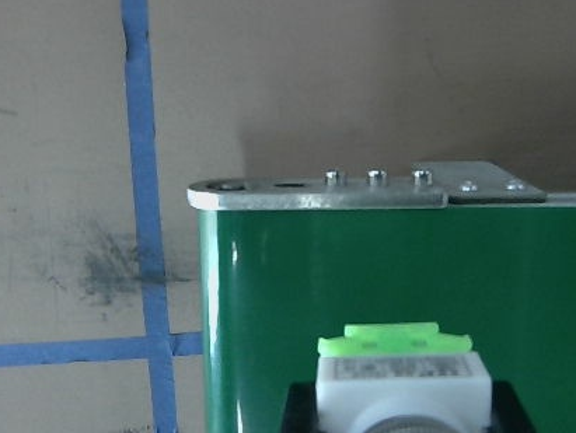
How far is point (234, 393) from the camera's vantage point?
0.726 feet

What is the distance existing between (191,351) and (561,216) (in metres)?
0.167

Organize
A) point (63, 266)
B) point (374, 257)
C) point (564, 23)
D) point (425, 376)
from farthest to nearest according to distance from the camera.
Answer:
point (63, 266)
point (564, 23)
point (374, 257)
point (425, 376)

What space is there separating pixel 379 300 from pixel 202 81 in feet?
0.384

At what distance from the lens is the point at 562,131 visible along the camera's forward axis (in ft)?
0.874

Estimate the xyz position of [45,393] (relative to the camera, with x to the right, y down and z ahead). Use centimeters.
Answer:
(-10.4, 7.6, 29.6)

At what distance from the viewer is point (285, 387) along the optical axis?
221mm

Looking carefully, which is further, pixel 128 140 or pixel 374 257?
pixel 128 140

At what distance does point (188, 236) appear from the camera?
27.9cm

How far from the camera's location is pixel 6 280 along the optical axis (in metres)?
0.285

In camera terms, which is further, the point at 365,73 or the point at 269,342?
the point at 365,73

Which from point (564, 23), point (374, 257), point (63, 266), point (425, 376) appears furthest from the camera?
point (63, 266)

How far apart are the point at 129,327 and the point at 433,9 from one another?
0.609ft

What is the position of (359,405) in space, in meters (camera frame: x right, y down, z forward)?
(0.014, 0.036, 0.126)

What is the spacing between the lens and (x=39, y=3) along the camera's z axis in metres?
0.260

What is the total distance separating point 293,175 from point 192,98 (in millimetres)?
52

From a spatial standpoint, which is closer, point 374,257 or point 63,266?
point 374,257

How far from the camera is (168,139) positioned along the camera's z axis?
27.1 cm

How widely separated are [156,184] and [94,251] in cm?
3.9

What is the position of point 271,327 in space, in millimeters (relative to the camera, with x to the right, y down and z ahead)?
(-5, 36, 215)

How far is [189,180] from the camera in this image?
10.79 inches

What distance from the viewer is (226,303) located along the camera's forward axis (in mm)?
213

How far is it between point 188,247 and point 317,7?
113mm
